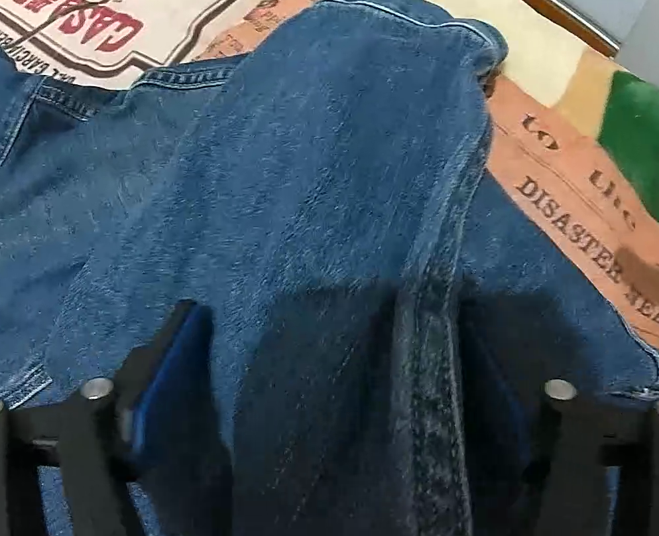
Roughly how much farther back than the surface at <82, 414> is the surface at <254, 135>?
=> Roughly 7.0 centimetres
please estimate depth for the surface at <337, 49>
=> Roughly 14.6 centimetres
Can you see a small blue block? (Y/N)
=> N
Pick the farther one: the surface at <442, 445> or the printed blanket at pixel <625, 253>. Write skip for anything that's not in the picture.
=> The printed blanket at pixel <625, 253>
